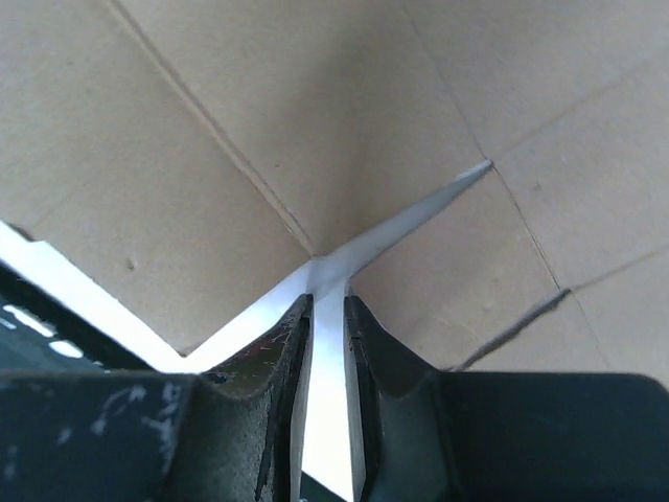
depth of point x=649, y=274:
14.5 centimetres.
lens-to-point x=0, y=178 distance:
13.6 centimetres.
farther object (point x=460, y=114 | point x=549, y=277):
Point x=549, y=277.
